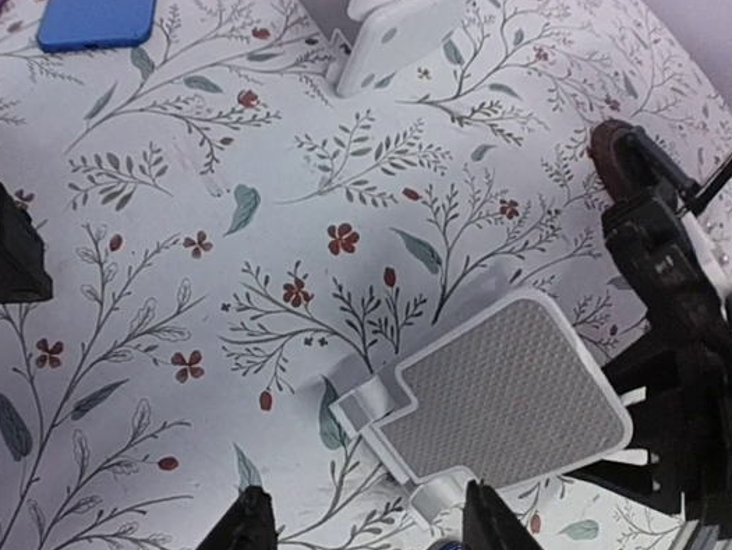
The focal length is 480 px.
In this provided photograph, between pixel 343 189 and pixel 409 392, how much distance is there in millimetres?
113

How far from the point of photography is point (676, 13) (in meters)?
0.464

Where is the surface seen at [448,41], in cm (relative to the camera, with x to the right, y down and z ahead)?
(5.8, -16.4, 30.3)

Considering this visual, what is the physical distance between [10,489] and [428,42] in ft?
1.050

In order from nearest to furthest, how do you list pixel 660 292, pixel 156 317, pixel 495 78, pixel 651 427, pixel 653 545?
pixel 660 292, pixel 651 427, pixel 156 317, pixel 653 545, pixel 495 78

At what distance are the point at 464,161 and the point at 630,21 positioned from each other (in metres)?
0.359

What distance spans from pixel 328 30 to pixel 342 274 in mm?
151

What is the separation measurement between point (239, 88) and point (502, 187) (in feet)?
0.529

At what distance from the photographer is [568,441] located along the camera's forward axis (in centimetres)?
14.5

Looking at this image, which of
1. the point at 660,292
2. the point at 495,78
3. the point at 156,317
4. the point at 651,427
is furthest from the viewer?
the point at 495,78

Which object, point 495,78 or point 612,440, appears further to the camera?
point 495,78

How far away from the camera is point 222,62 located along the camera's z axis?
241mm

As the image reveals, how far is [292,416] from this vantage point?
0.194 m

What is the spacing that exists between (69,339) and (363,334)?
0.131 metres

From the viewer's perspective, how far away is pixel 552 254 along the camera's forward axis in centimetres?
26.7

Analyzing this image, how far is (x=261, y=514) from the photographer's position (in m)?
0.085

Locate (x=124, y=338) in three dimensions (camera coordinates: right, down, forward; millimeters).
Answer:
(-102, 27, 182)

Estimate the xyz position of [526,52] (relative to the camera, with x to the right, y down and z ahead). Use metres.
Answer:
(0.125, -0.173, 0.329)

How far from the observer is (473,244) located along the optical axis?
9.85 inches

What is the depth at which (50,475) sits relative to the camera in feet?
0.504

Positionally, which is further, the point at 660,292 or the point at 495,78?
the point at 495,78

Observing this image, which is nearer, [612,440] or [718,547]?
[612,440]

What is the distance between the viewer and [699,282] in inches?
5.03
